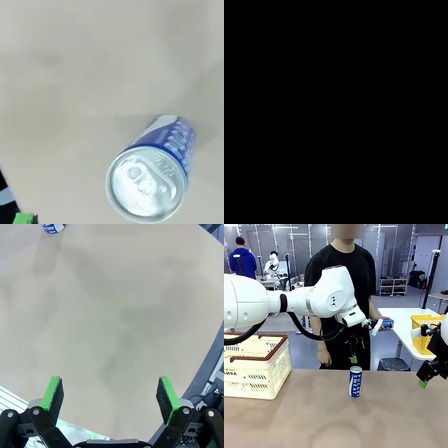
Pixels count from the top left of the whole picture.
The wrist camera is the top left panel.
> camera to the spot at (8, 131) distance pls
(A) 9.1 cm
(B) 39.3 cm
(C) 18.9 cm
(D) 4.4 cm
(B)
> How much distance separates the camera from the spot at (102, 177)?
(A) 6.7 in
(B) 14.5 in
(B)
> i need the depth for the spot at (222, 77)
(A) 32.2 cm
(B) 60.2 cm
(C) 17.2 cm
(A)
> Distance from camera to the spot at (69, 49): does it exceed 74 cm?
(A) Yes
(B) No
(B)
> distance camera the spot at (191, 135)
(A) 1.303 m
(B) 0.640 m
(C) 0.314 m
(C)
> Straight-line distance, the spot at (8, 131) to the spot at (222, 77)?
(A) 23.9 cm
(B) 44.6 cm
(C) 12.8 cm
(A)
